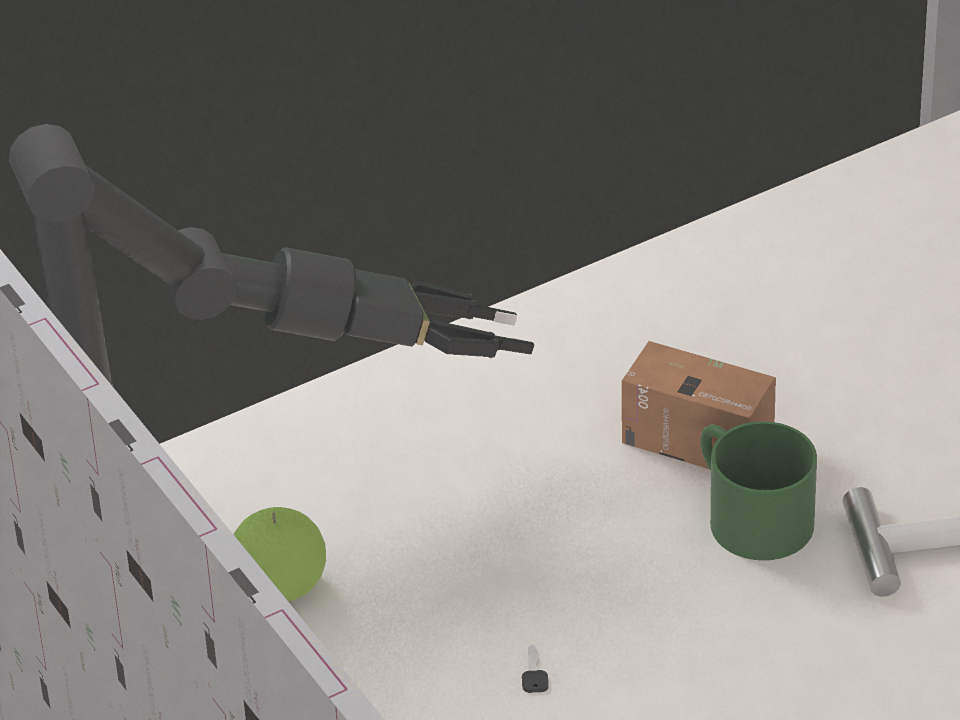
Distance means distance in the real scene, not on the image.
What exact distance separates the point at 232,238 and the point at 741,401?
1.881 m

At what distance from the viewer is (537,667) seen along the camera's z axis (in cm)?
292.9

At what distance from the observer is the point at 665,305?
3285mm

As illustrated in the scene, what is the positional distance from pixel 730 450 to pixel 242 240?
189.4 centimetres

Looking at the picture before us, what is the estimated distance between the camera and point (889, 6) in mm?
5212

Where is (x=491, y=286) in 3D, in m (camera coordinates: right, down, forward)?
(0.016, -0.100, 4.747)

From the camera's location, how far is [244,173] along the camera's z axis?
4.954 metres

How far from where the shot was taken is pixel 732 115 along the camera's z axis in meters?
5.020

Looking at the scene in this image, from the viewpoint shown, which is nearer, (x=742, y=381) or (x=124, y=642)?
(x=124, y=642)

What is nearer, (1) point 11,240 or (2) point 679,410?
(2) point 679,410

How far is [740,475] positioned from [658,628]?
183 millimetres

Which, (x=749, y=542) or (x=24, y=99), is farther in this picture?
(x=24, y=99)

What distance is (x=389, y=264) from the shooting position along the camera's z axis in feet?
15.714

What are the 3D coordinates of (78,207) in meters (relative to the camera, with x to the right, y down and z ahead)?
(-0.317, -0.120, 2.754)

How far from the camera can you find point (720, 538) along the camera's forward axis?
9.950ft

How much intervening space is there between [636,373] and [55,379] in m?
0.751

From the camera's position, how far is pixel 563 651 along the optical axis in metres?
2.947
